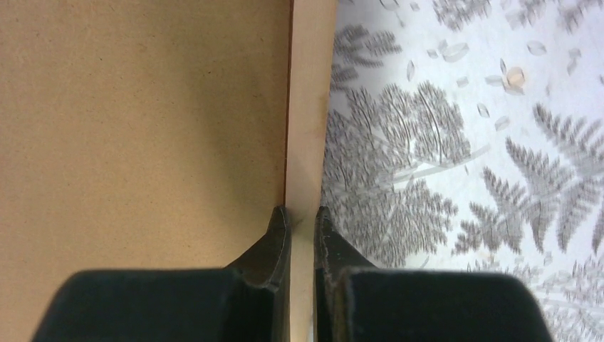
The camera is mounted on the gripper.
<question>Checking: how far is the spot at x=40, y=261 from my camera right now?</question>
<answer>17.6 cm</answer>
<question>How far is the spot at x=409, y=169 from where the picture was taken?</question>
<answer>16.1 cm</answer>
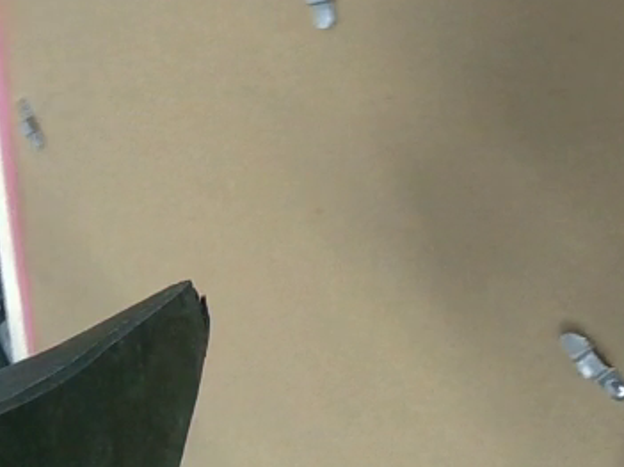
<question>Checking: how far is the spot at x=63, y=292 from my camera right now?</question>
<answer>39.2 cm</answer>
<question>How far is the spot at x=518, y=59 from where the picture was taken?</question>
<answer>18.9 cm</answer>
